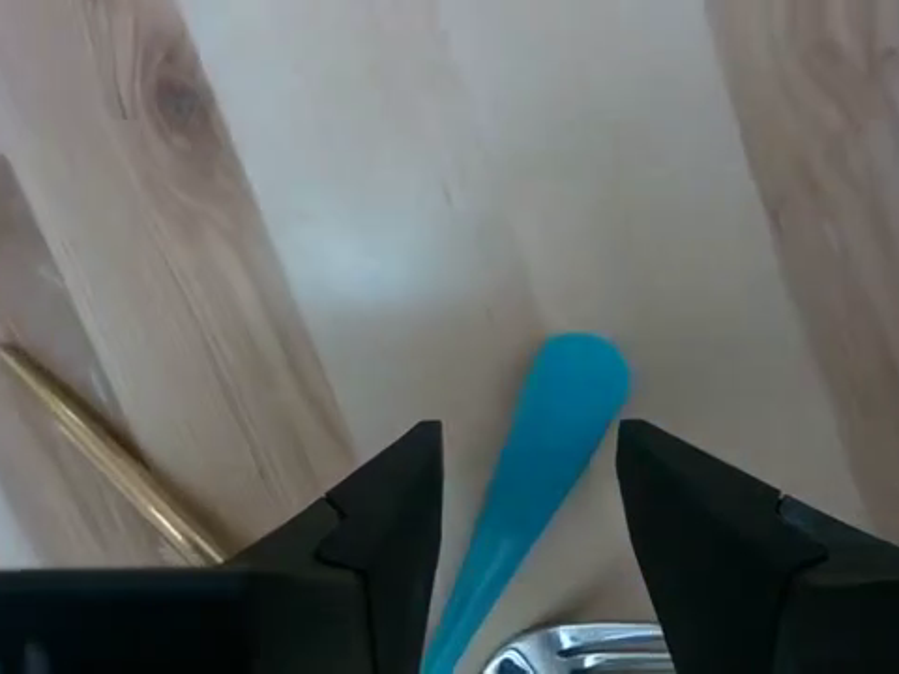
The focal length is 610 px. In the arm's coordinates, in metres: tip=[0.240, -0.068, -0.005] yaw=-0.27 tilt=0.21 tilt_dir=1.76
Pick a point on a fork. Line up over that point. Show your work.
Fork: pixel (549, 450)
Going straight down, the gripper lands at: (532, 444)
Gap right in the image ≈ 0.003 m
Gap up in the image ≈ -0.001 m
Image right, in the arm's axes = (cos(yaw), sin(yaw)) = (cos(-0.27), sin(-0.27)) = (0.964, -0.267)
Image up, in the arm's axes = (-sin(yaw), cos(yaw)) = (0.267, 0.964)
Move = gap right × image right + gap up × image up = 0.003 × (0.964, -0.267) + (-0.001) × (0.267, 0.964) = (0.003, -0.002) m
Goal = tip + move = (0.240, -0.068) + (0.003, -0.002) = (0.243, -0.070) m
Distance to move = √(0.003² + (-0.002)²) = 0.004 m
Lined up to begin with (within 0.02 m)? 0.004 < 0.02, so yes
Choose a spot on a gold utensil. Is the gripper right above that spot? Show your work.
Gold utensil: pixel (105, 450)
Going straight down, the gripper lands at: (532, 444)
Gap right in the image ≈ -0.086 m
Gap up in the image ≈ -0.004 m
Image right, in the arm's axes = (cos(yaw), sin(yaw)) = (cos(-0.27), sin(-0.27)) = (0.964, -0.267)
Image up, in the arm's axes = (-sin(yaw), cos(yaw)) = (0.267, 0.964)
Move = gap right × image right + gap up × image up = -0.086 × (0.964, -0.267) + (-0.004) × (0.267, 0.964) = (-0.084, 0.019) m
Goal = tip + move = (0.240, -0.068) + (-0.084, 0.019) = (0.156, -0.049) m
Distance to move = √((-0.084)² + 0.019²) = 0.086 m
Lined up (within 0.02 m)? 0.086 ≥ 0.02, so no
